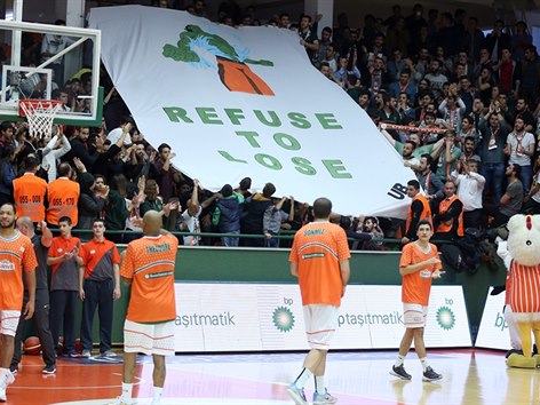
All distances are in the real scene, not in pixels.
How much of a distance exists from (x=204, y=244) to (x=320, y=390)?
27.5 ft

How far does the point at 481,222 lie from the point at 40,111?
10.2 meters

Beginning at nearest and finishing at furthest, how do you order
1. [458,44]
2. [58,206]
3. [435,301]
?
[58,206]
[435,301]
[458,44]

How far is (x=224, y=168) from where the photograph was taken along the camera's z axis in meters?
21.4

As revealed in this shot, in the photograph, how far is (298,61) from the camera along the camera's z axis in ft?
81.3

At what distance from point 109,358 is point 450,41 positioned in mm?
13252

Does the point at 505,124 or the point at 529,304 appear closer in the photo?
the point at 529,304

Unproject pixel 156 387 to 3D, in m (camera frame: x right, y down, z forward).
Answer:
(-1.16, 1.88, 12.39)

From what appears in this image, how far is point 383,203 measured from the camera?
22344 millimetres

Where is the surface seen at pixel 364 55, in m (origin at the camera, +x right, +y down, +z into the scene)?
(2.01, -3.13, 25.86)

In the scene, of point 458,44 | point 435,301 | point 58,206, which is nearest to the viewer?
point 58,206

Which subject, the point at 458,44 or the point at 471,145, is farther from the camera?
the point at 458,44

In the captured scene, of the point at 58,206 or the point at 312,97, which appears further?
the point at 312,97

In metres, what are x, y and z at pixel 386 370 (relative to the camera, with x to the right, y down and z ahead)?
(1.70, 2.46, 17.80)

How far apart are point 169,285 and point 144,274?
0.31m

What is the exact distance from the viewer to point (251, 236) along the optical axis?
799 inches

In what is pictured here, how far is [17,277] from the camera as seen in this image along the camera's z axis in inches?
530

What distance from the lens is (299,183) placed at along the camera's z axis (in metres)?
21.9

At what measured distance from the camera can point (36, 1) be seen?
107 ft

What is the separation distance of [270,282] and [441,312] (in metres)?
3.39

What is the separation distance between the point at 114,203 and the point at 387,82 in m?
8.68

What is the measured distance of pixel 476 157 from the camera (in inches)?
917

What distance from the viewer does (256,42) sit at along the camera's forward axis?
24784mm
